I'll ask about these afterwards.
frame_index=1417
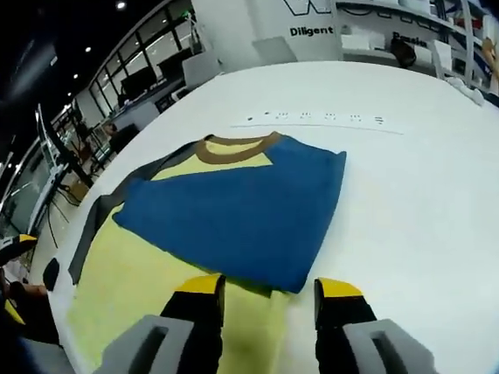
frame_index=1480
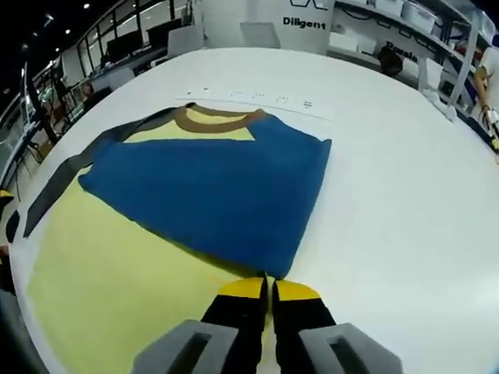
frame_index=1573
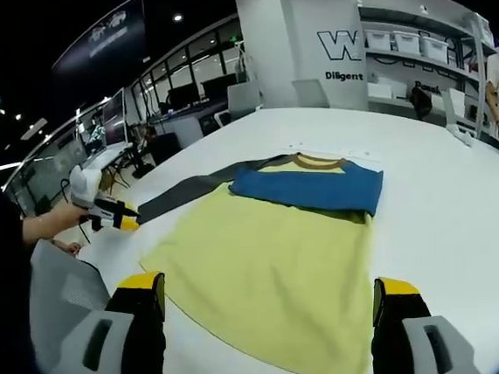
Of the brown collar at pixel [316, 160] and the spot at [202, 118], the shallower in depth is the brown collar at pixel [316, 160].
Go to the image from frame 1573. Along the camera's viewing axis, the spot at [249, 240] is 10.9 inches out.
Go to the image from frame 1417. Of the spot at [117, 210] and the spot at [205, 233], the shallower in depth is the spot at [205, 233].
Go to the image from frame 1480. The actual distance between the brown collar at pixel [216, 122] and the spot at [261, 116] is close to 2.5 inches.
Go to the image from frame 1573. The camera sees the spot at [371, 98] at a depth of 57.2 inches.
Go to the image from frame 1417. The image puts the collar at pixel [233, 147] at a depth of 10.6 inches.
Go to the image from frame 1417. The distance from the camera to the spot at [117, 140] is 81.7 inches.
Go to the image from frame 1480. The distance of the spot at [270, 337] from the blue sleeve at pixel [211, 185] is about 5.3 inches.
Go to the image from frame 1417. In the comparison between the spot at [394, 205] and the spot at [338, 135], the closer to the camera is the spot at [394, 205].
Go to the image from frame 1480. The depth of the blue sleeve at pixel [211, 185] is 6.5 inches.
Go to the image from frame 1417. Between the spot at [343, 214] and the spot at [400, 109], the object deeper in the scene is the spot at [400, 109].
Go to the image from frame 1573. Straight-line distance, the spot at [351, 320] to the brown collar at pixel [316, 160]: 14.7 inches.
